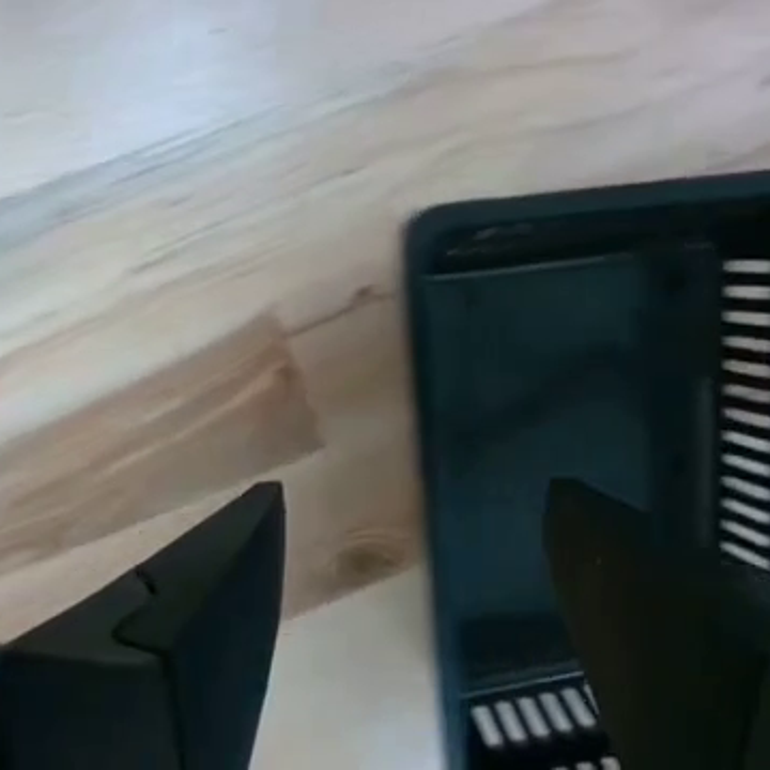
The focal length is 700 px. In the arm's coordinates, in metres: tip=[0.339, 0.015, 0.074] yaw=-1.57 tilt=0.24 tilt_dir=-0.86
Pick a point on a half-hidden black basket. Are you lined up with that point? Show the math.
Half-hidden black basket: at (666, 321)
Spot straight below the gripper: (332, 405)
Error right in the image ≈ 0.096 m
Error up in the image ≈ 0.022 m
Image right, in the arm's axes = (cos(yaw), sin(yaw)) = (cos(-1.57), sin(-1.57)) = (0.001, -1.000)
Image up, in the arm's axes = (-sin(yaw), cos(yaw)) = (1.000, 0.001)
Move = error right × image right + error up × image up = 0.096 × (0.001, -1.000) + 0.022 × (1.000, 0.001) = (0.022, -0.096) m
New position = tip + move = (0.339, 0.015) + (0.022, -0.096) = (0.361, -0.081) m
Distance to move = √(0.022² + (-0.096)²) = 0.098 m
Lined up (within 0.02 m)? 0.098 ≥ 0.02, so no
